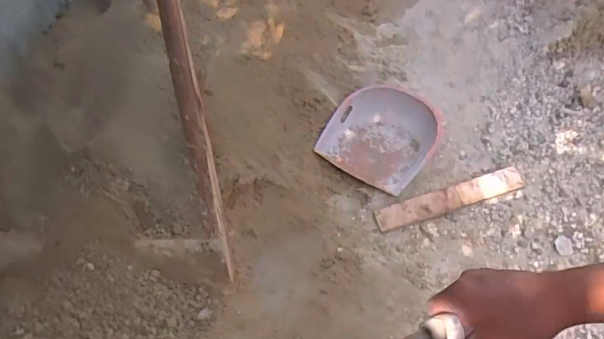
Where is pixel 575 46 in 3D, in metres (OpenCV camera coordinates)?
(1.082, -0.489, 1.838)

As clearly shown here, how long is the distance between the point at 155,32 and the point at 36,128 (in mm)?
632

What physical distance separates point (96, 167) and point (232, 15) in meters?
0.92

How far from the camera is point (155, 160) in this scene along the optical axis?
1.74 m

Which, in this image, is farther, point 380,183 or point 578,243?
point 380,183

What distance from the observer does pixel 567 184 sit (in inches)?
61.39

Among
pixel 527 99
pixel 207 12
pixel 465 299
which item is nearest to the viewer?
pixel 465 299

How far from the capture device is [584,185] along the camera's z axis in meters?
1.54

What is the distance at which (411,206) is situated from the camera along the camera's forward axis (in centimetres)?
160.8

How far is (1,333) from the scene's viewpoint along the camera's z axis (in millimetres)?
1590

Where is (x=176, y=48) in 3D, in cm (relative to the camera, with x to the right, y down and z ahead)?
(-34.1, -33.0, 126.1)

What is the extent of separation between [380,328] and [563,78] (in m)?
1.21

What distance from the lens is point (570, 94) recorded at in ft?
5.73

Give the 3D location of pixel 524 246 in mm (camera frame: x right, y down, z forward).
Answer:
(712, 248, 1485)

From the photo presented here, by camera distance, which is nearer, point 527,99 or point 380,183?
point 380,183

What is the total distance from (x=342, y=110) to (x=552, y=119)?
78.0 centimetres

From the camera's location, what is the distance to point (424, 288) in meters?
1.48

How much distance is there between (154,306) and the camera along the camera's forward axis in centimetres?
149.0

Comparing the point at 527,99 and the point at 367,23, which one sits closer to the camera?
the point at 527,99

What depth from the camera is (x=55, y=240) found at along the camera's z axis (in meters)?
1.56

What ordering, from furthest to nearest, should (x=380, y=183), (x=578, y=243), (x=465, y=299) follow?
(x=380, y=183)
(x=578, y=243)
(x=465, y=299)

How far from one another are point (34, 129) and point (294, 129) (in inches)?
40.98

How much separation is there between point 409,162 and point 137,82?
108.4cm
